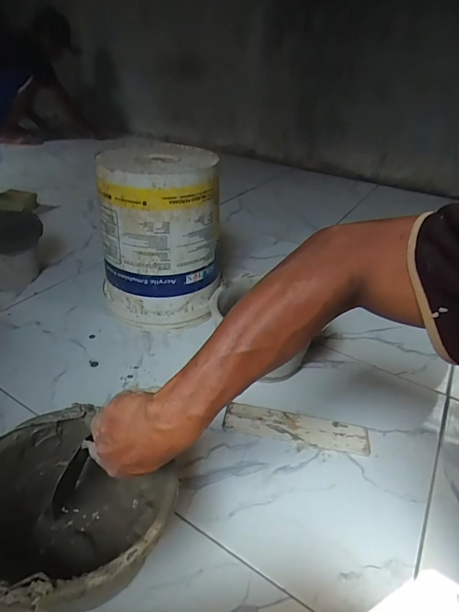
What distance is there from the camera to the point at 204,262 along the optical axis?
0.871 metres

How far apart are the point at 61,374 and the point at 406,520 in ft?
2.246

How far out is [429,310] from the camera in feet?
0.872

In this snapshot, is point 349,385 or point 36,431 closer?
point 36,431

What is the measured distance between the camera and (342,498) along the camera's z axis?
0.600 meters

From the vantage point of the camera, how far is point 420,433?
0.709m

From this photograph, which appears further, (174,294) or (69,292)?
(69,292)

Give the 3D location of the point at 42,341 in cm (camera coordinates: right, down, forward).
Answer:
(-43.0, 8.2, 86.3)

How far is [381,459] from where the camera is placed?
65.8cm

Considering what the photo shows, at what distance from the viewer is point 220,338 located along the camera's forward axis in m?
0.340

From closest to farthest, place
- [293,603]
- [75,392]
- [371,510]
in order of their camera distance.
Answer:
[293,603] → [371,510] → [75,392]

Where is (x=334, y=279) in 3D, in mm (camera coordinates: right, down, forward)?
(87, -22, 311)

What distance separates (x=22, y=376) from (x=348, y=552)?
0.671m

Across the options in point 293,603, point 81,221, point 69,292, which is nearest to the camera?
point 293,603

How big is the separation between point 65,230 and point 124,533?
113.6 centimetres

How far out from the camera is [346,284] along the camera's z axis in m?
0.308

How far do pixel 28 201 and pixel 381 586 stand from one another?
159.9cm

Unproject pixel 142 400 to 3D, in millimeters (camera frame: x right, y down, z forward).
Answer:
(-82, 90, 358)

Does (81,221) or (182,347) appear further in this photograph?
(81,221)

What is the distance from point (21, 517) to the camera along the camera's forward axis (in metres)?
0.491

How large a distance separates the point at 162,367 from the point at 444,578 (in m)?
0.589

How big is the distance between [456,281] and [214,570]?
1.595 ft

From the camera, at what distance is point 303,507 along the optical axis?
586mm
